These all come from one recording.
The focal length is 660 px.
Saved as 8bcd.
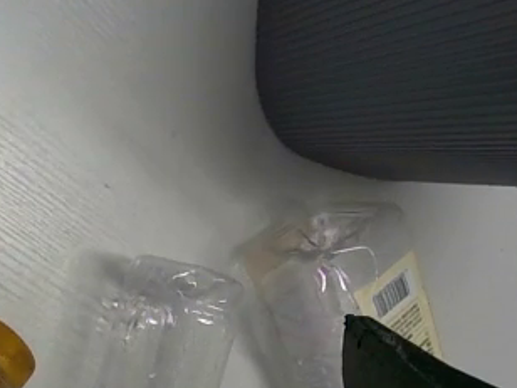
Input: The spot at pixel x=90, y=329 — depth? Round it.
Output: 33 centimeters
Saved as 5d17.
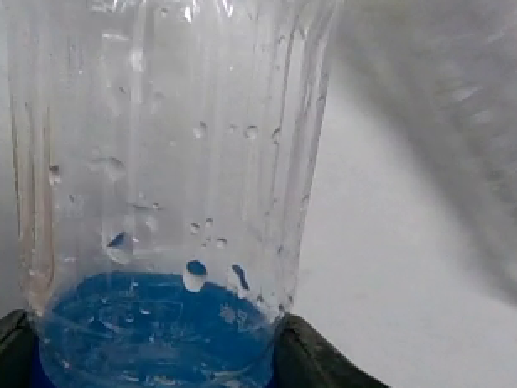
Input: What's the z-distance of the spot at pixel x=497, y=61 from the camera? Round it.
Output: 18 centimeters
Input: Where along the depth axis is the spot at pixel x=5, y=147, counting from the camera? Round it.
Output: 21 centimeters
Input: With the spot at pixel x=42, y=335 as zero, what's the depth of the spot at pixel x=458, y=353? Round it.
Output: 15 centimeters
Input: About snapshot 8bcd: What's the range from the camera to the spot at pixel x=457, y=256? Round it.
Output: 56 centimeters
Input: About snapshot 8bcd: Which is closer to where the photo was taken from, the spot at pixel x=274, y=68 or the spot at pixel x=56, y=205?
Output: the spot at pixel x=56, y=205
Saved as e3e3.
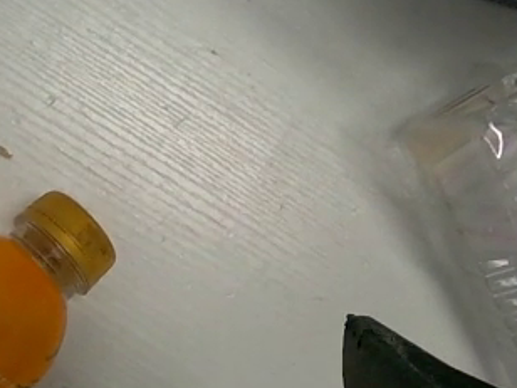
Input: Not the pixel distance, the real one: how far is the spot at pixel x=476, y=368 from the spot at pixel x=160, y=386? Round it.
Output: 16 centimeters
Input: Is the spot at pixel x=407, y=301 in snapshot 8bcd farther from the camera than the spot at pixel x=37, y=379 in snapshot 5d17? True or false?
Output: true
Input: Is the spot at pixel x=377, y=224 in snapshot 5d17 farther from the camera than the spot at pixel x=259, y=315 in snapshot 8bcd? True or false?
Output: false
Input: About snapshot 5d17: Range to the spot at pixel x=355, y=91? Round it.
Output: 24 centimeters
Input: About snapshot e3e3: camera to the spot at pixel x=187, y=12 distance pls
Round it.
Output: 29 centimeters
